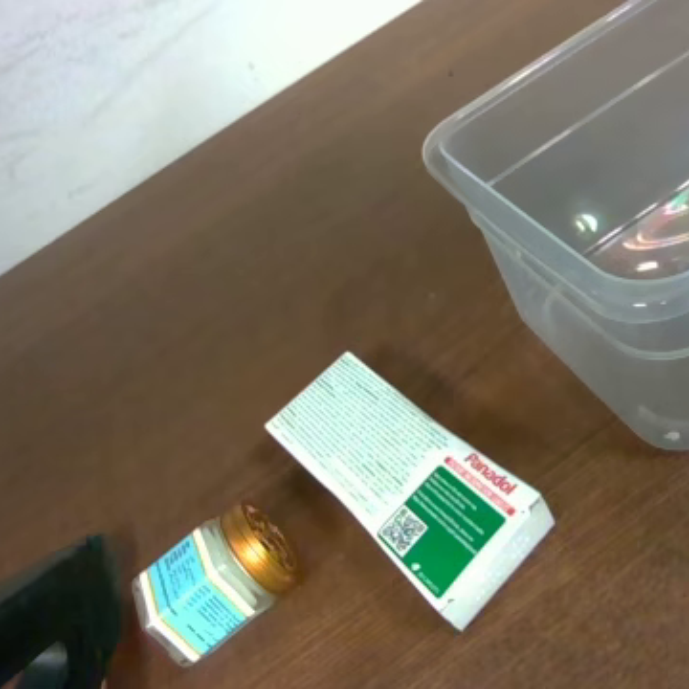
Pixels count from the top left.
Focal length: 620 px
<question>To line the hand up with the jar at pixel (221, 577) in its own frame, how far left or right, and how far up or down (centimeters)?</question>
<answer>In the gripper frame, pointing the fingers straight at the jar at pixel (221, 577) calls for a shift of 7 centimeters to the left and 10 centimeters down.</answer>
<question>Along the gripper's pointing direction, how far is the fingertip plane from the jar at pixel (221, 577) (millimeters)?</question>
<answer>Looks like 92 millimeters.</answer>
